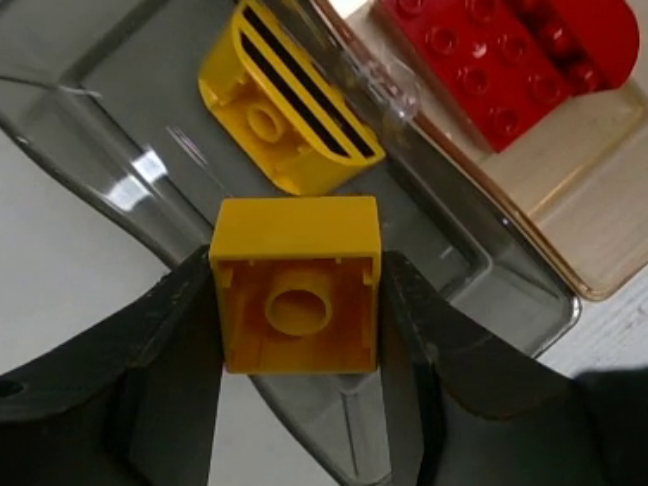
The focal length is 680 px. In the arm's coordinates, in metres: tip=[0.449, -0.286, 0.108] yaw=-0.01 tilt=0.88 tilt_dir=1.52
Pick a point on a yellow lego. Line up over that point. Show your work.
Yellow lego: at (295, 264)
Where the gripper would land: (298, 262)
Gap right in the picture ≈ -0.001 m
Gap up in the picture ≈ 0.002 m
Picture right, in the arm's axes = (cos(yaw), sin(yaw)) = (cos(-0.01), sin(-0.01)) = (1.000, -0.010)
Picture up, in the arm's axes = (-sin(yaw), cos(yaw)) = (0.010, 1.000)
Move = gap right * picture right + gap up * picture up = -0.001 * (1.000, -0.010) + 0.002 * (0.010, 1.000) = (-0.001, 0.002) m
Target = tip + move = (0.449, -0.286) + (-0.001, 0.002) = (0.448, -0.284) m
Distance to move = sqrt((-0.001)^2 + 0.002^2) = 0.002 m
Lined up before moving (within 0.02 m)? 0.002 < 0.02, so yes
